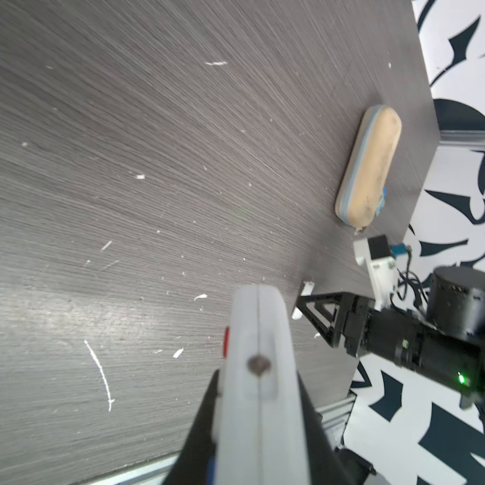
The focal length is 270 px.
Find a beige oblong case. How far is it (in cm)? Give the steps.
Pixel: (370, 164)
Endpoints: (348, 160), (388, 173)
Size in pixels = √((388 − 348)² + (173 − 160)²) = 42 px
True size ≈ 6.9 cm
Depth = focal length × true size ÷ size in pixels = 270 × 6.9 ÷ 42 = 44.4 cm
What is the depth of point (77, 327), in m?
0.215
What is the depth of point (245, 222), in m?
0.314
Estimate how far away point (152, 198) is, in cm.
23.2
